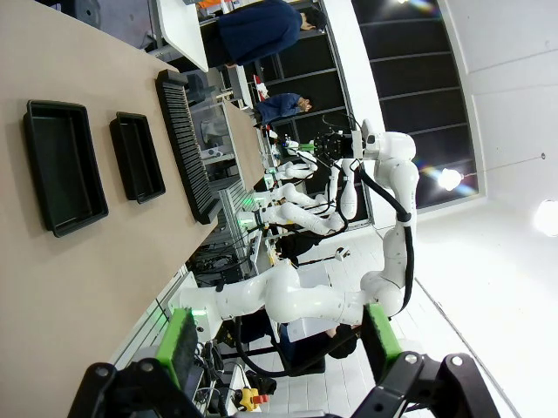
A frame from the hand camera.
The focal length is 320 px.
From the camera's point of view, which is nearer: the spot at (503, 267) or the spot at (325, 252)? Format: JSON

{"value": "spot at (503, 267)"}

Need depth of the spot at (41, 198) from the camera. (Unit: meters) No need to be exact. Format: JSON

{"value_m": 0.3}

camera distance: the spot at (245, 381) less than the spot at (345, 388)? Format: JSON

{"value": true}

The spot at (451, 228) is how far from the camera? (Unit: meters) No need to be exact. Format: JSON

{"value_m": 4.4}

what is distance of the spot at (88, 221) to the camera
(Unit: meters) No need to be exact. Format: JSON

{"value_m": 0.4}

